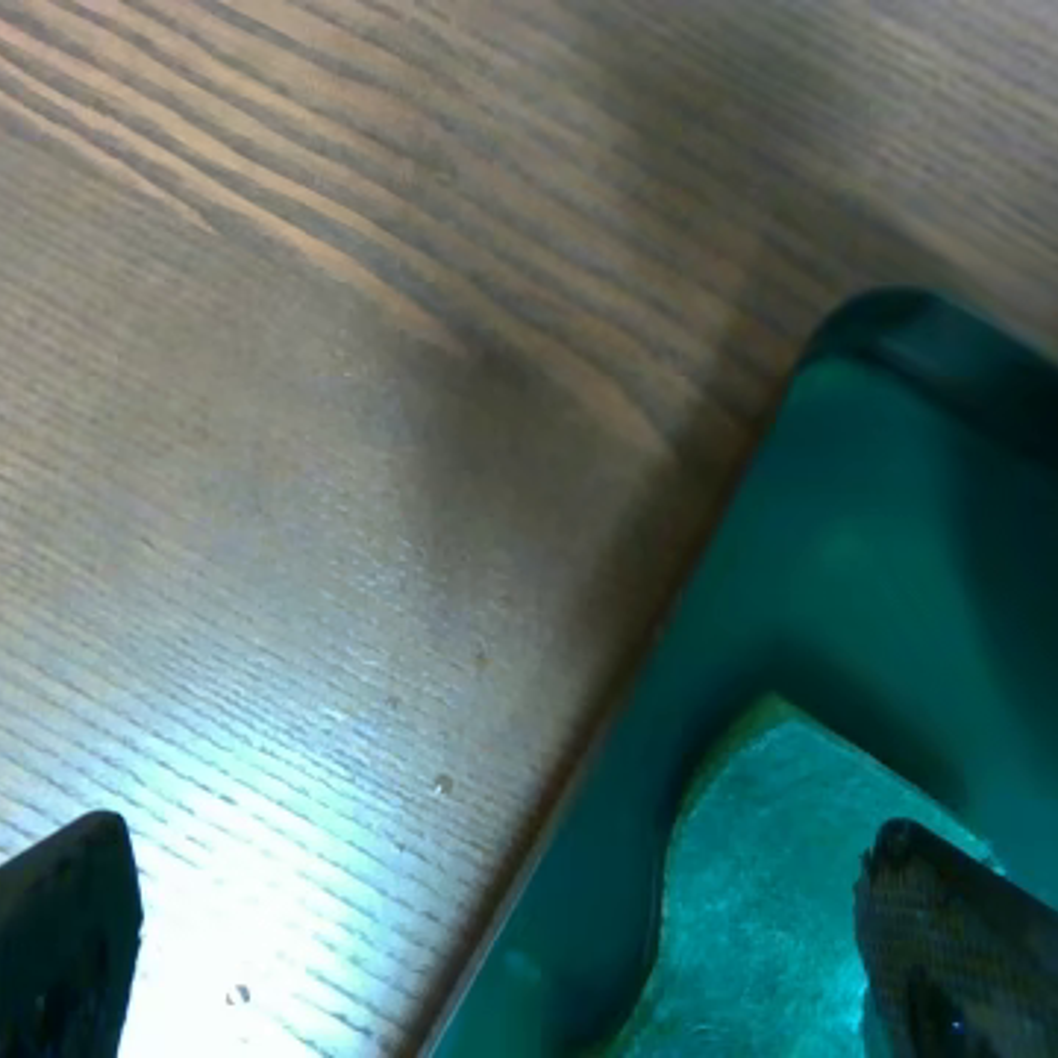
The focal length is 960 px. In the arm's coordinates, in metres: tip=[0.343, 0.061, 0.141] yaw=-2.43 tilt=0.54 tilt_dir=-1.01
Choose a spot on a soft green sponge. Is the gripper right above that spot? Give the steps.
Soft green sponge: pixel (759, 974)
Spot straight below the gripper: (442, 706)
Error right in the image ≈ 0.074 m
Error up in the image ≈ -0.060 m
Image right, in the arm's axes = (cos(yaw), sin(yaw)) = (cos(-2.43), sin(-2.43)) = (-0.757, -0.653)
Image up, in the arm's axes = (-sin(yaw), cos(yaw)) = (0.653, -0.757)
Move = error right * image right + error up * image up = 0.074 * (-0.757, -0.653) + (-0.060) * (0.653, -0.757) = (-0.095, -0.003) m
Goal = tip + move = (0.343, 0.061) + (-0.095, -0.003) = (0.248, 0.058) m
Length of the move = sqrt((-0.095)^2 + (-0.003)^2) = 0.095 m
Lined up (within 0.02 m)? 0.095 >= 0.02, so no
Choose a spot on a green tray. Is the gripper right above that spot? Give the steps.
Green tray: pixel (1053, 615)
Spot straight below the gripper: (442, 706)
Error right in the image ≈ 0.164 m
Error up in the image ≈ 0.025 m
Image right, in the arm's axes = (cos(yaw), sin(yaw)) = (cos(-2.43), sin(-2.43)) = (-0.757, -0.653)
Image up, in the arm's axes = (-sin(yaw), cos(yaw)) = (0.653, -0.757)
Move = error right * image right + error up * image up = 0.164 * (-0.757, -0.653) + 0.025 * (0.653, -0.757) = (-0.108, -0.126) m
Goal = tip + move = (0.343, 0.061) + (-0.108, -0.126) = (0.235, -0.065) m
Length of the move = sqrt((-0.108)^2 + (-0.126)^2) = 0.166 m
Lined up (within 0.02 m)? 0.166 >= 0.02, so no
